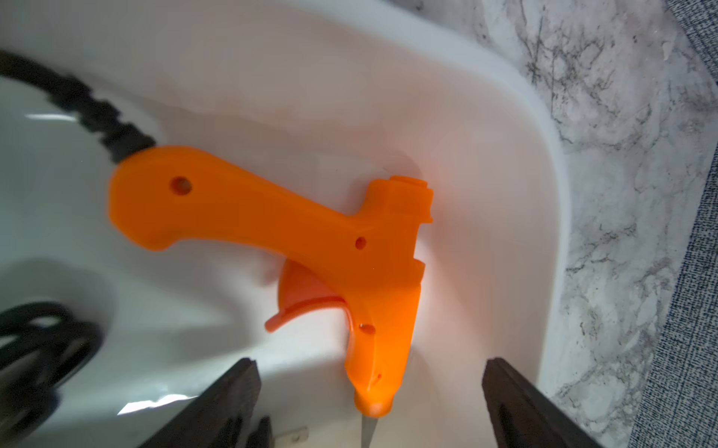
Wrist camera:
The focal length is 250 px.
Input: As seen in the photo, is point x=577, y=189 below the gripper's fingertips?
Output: No.
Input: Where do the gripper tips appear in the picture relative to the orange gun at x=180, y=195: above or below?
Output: Below.
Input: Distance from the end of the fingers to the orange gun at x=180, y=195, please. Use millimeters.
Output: About 82 mm.
